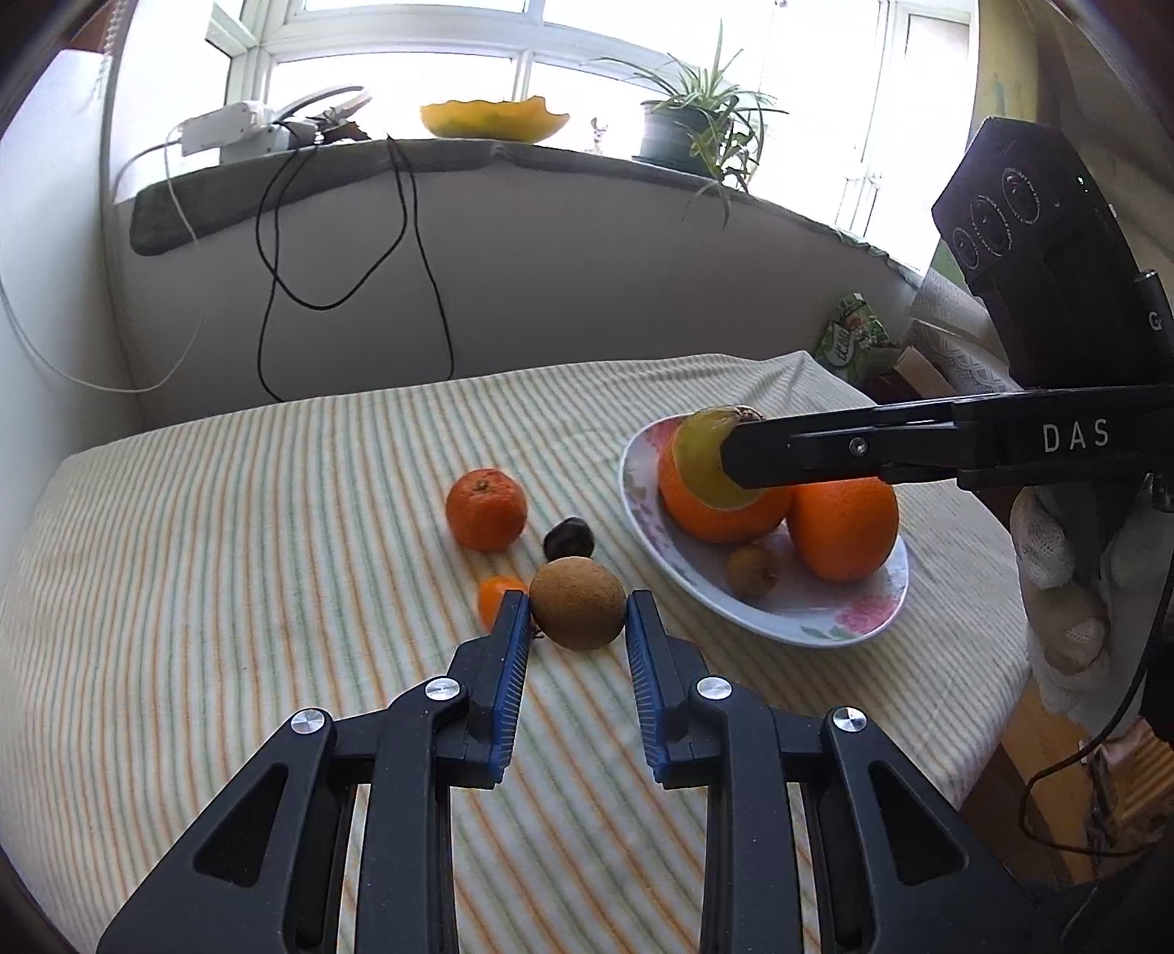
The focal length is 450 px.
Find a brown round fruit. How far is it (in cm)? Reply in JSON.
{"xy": [577, 597], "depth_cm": 11.3}
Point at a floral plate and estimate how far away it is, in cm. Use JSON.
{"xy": [805, 610], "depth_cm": 19.9}
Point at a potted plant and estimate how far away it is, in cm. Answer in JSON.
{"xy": [706, 127], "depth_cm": 41.2}
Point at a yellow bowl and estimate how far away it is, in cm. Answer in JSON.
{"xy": [527, 120], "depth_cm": 38.7}
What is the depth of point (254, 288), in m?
0.355
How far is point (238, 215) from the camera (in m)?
0.296
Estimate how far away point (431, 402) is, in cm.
30.6
